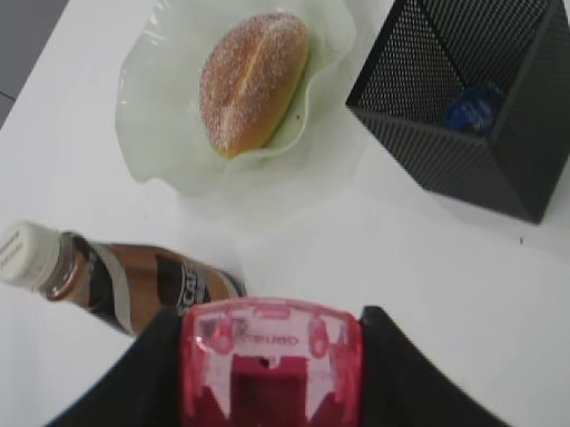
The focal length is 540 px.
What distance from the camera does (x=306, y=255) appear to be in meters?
0.376

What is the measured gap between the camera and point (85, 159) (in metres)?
0.557

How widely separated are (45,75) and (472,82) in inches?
20.80

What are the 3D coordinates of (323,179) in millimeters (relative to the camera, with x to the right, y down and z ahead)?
(27, -24, 389)

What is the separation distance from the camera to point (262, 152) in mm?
380

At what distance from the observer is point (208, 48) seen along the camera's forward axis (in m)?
0.486

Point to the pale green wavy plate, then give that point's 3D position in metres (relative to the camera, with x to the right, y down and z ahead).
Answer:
(165,118), at (-0.103, -0.082, 0.466)

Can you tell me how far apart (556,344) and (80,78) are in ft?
1.769

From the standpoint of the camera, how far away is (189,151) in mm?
444

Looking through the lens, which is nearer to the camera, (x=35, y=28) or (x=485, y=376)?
(x=485, y=376)

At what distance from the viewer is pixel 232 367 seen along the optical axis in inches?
3.87

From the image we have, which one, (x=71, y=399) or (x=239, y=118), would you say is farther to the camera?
(x=71, y=399)

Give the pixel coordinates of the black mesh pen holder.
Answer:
(471, 88)

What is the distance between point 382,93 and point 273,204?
0.148 m

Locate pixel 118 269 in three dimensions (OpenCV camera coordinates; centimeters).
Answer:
(-9.4, 3.2, 30.8)

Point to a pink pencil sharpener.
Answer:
[269, 389]

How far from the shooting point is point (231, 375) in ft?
0.323

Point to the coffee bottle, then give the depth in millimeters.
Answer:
(124, 278), 310 millimeters

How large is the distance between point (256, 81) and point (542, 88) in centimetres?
19.2

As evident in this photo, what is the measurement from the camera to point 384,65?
0.277m

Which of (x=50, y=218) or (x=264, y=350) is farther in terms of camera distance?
(x=50, y=218)
